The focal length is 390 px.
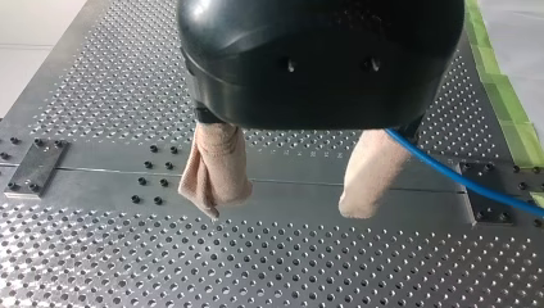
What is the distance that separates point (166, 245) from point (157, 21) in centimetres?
52.0

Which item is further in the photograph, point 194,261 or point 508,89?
point 508,89

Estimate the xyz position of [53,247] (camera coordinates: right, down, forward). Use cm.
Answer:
(-27.6, 10.0, 48.3)

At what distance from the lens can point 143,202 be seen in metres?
0.53

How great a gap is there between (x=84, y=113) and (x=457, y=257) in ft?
1.93

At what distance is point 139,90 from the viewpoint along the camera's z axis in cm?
67.0

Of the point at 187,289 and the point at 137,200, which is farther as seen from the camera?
the point at 137,200

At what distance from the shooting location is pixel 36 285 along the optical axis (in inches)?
17.77

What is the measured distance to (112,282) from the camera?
1.491 feet

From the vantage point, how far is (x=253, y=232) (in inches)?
19.62

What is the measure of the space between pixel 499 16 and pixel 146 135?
2.527 feet

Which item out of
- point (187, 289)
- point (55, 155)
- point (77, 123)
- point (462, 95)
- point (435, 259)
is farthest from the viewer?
point (462, 95)

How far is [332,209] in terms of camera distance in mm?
523

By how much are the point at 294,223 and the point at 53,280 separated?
0.965 ft

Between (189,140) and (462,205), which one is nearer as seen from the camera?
(462,205)

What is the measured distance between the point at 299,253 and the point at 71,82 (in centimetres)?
50.1

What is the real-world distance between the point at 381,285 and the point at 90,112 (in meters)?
0.51

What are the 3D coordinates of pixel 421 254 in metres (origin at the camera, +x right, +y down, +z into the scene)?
(0.179, 0.110, 0.484)

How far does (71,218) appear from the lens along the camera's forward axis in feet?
1.67

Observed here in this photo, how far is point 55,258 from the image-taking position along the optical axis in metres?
0.47

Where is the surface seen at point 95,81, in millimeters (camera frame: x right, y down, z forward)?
(-316, -148, 683)

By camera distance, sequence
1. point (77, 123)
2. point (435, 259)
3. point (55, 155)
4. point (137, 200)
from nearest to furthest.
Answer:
1. point (435, 259)
2. point (137, 200)
3. point (55, 155)
4. point (77, 123)

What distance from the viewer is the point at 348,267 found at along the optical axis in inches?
18.53
